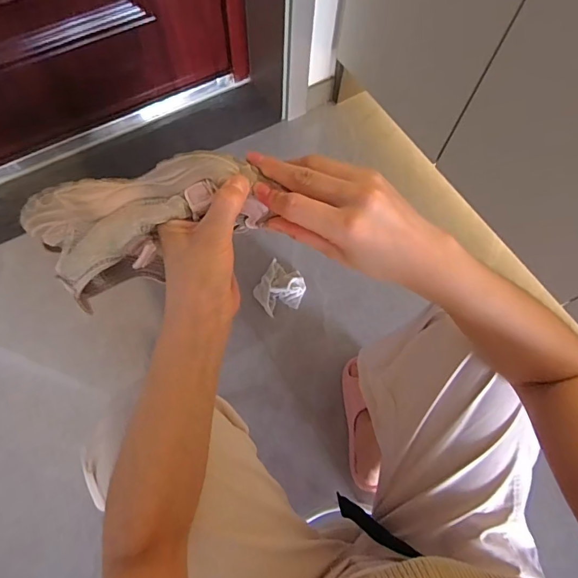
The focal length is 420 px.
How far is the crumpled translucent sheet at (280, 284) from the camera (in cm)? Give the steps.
Opposite edges: (297, 270), (268, 315)
Real size ≈ 12.4 cm
Apparent size = √((297 − 268)² + (315 − 270)²) = 54 px
Depth = focal length × real size ÷ apparent size = 420 × 12.4 ÷ 54 = 96.4 cm
